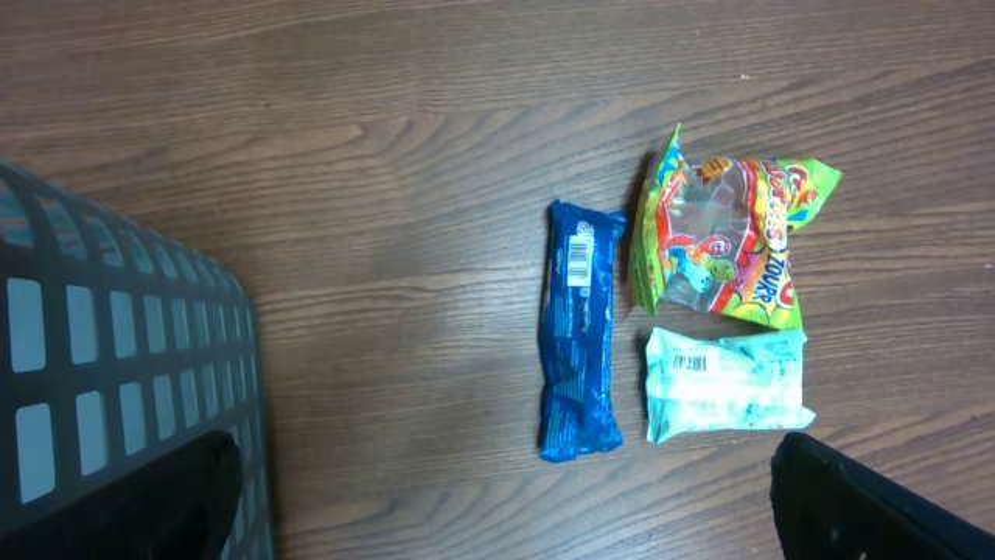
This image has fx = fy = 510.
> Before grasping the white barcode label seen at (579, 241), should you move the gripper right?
Yes.
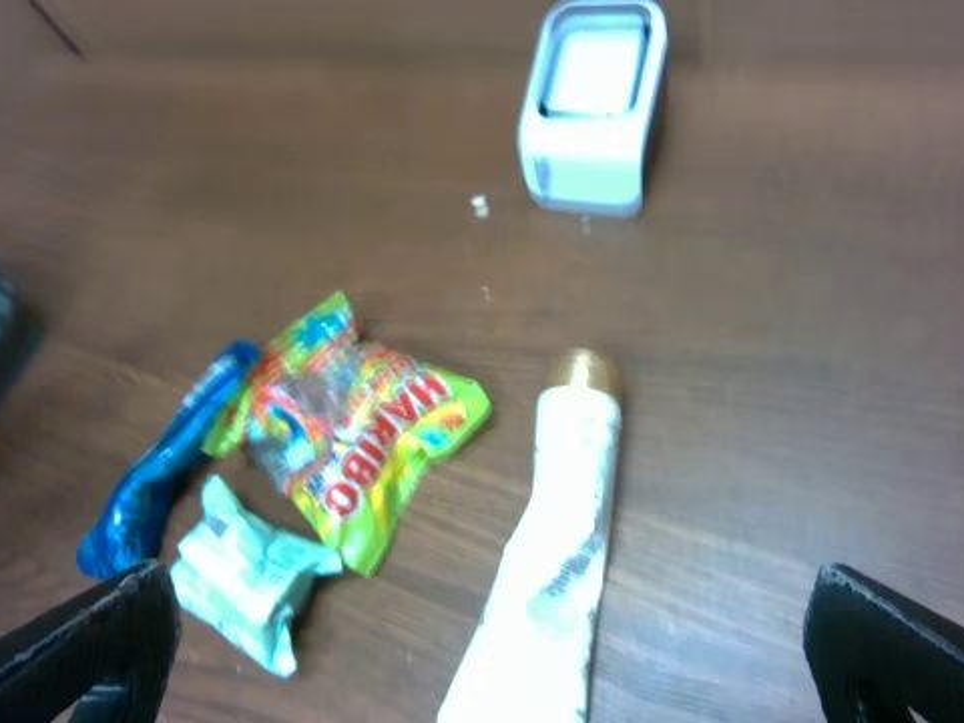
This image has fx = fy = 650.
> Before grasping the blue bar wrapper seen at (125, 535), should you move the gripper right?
No.
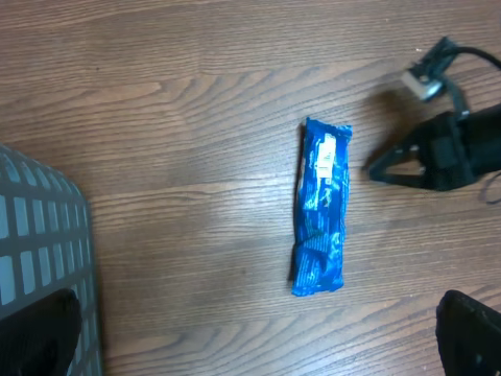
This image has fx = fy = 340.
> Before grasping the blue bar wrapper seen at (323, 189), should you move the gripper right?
Yes.
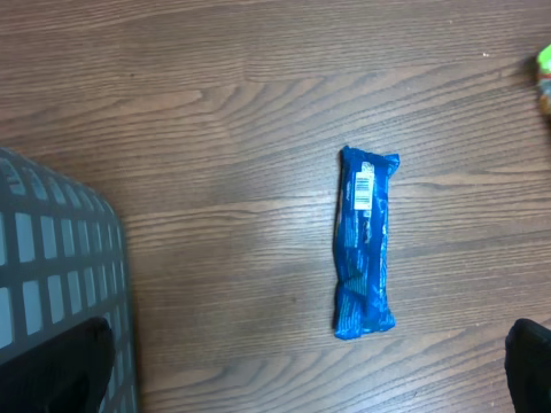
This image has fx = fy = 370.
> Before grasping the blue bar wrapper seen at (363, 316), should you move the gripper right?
Yes.
